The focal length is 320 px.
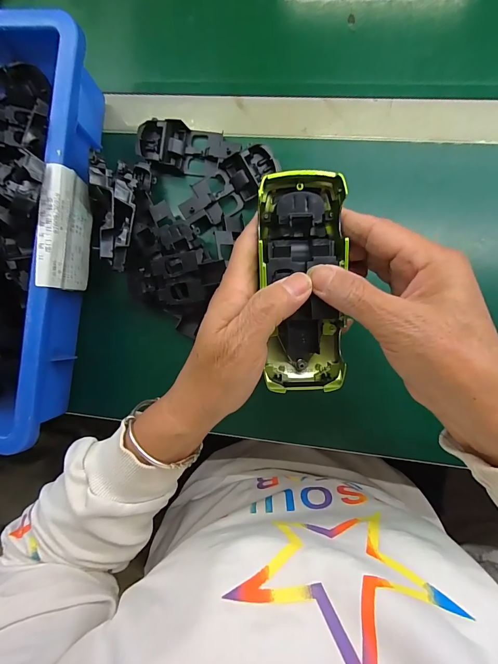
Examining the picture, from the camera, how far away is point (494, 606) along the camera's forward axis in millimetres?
184

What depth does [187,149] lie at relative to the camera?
0.33 m

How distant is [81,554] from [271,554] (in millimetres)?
146

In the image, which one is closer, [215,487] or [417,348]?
[417,348]

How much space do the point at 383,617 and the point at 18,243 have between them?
38.4 centimetres

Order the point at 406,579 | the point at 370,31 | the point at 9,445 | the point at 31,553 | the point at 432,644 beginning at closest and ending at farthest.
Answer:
the point at 432,644, the point at 406,579, the point at 31,553, the point at 9,445, the point at 370,31

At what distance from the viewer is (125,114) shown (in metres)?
0.35

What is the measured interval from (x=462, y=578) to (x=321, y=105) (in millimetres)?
394

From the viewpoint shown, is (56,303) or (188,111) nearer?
(56,303)

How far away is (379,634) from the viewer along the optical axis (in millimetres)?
168

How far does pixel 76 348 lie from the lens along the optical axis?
33.7cm

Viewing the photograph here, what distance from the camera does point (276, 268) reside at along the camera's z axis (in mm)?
198

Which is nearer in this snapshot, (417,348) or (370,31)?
(417,348)

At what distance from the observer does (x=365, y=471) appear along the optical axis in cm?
36.7

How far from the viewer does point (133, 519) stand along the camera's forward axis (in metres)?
0.25

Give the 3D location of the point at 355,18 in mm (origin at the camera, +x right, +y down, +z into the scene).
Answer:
(106, -313, 324)

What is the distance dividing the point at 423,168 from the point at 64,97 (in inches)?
12.75

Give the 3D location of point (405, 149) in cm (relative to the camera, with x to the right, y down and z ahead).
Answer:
(15.0, -17.5, 31.1)

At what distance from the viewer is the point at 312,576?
0.20 meters

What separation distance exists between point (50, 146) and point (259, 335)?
246mm

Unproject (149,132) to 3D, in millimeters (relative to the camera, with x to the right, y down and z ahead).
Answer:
(-100, -201, 328)

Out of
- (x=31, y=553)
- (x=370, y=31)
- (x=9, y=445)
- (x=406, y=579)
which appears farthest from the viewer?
(x=370, y=31)

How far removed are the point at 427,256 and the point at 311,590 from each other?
0.20 meters
